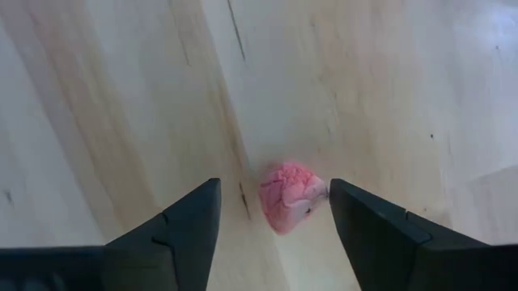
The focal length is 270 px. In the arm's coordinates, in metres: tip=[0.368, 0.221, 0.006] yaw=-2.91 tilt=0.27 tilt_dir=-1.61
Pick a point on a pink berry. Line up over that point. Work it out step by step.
Pink berry: at (289, 196)
Where the gripper would land: (283, 188)
Error right in the image ≈ 0.002 m
Error up in the image ≈ -0.003 m
Image right, in the arm's axes = (cos(yaw), sin(yaw)) = (cos(-2.91), sin(-2.91)) = (-0.973, -0.230)
Image up, in the arm's axes = (-sin(yaw), cos(yaw)) = (0.230, -0.973)
Move = error right × image right + error up × image up = 0.002 × (-0.973, -0.230) + (-0.003) × (0.230, -0.973) = (-0.003, 0.002) m
Target = tip + move = (0.368, 0.221) + (-0.003, 0.002) = (0.365, 0.223) m
Length of the move = √((-0.003)² + 0.002²) = 0.004 m
Lined up to begin with (within 0.02 m)? 0.004 < 0.02, so yes
